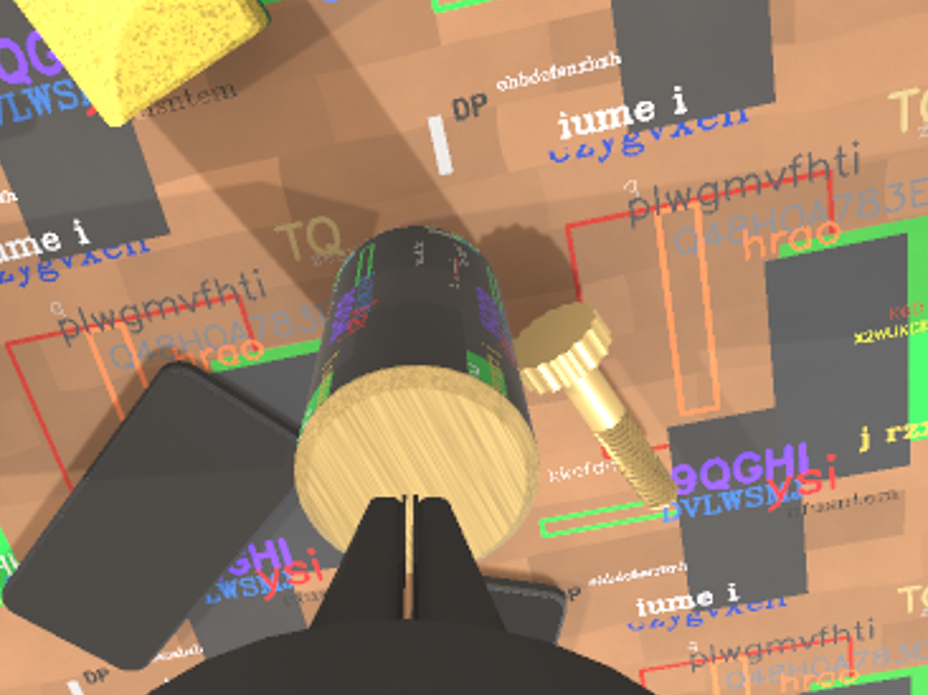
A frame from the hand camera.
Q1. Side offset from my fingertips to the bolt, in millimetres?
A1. Right: 56 millimetres

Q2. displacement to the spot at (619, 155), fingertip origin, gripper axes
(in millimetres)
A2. Right: 76 millimetres, up: 22 millimetres, forward: 200 millimetres

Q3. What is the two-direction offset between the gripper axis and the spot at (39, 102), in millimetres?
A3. Left: 135 millimetres, up: 41 millimetres

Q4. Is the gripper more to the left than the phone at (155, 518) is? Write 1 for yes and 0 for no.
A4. 0

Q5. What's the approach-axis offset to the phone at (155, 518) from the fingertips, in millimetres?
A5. About 199 millimetres

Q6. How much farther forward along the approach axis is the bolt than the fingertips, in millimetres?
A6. About 165 millimetres

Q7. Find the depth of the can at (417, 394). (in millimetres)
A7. About 221 millimetres

